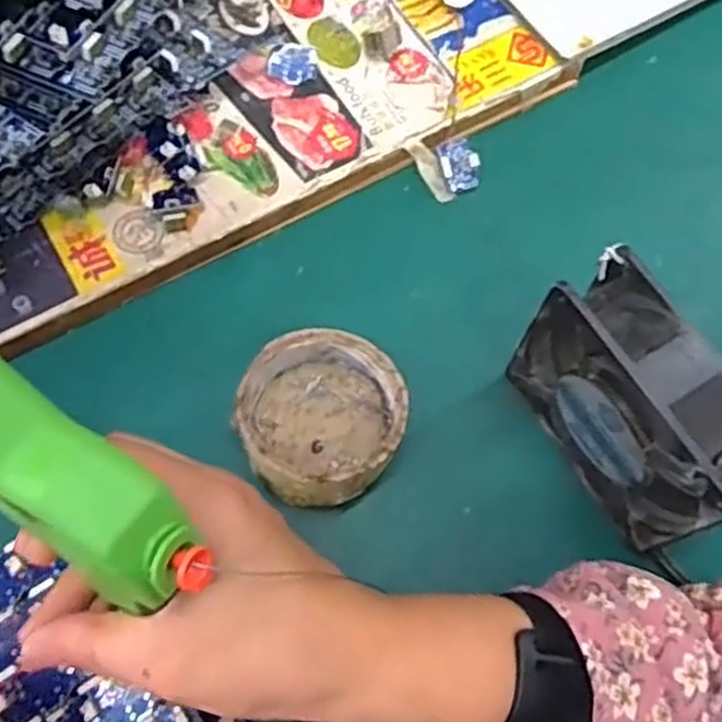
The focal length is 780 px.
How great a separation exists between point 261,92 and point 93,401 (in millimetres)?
214

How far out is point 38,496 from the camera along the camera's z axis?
0.210 metres

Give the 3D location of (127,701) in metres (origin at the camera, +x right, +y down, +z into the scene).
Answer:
(-0.101, 0.147, 0.341)

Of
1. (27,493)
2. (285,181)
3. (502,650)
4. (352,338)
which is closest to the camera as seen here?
(27,493)

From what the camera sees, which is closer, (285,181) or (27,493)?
(27,493)

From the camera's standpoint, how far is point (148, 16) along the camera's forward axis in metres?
0.409

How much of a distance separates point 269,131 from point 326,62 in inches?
2.47

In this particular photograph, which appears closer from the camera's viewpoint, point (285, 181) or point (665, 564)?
point (665, 564)

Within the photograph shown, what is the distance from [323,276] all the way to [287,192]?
0.054m

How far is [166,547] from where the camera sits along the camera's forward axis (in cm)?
21.8

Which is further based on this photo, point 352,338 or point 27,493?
point 352,338

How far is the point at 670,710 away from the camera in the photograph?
284mm

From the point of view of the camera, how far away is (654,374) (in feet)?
1.065

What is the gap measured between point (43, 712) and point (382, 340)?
0.825ft

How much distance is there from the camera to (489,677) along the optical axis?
0.274 metres

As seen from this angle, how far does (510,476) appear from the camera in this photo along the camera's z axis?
1.410 feet

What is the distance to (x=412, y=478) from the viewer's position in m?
0.429

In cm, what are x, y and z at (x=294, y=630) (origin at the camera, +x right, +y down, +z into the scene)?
(-2.1, 8.5, 25.0)

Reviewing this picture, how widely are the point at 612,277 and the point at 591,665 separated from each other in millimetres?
167

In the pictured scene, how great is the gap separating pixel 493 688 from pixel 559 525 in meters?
0.160

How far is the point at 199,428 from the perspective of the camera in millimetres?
445

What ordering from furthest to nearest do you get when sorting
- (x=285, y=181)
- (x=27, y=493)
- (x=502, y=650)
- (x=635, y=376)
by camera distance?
(x=285, y=181), (x=635, y=376), (x=502, y=650), (x=27, y=493)

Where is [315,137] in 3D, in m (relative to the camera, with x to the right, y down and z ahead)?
(-0.028, -0.136, 0.471)
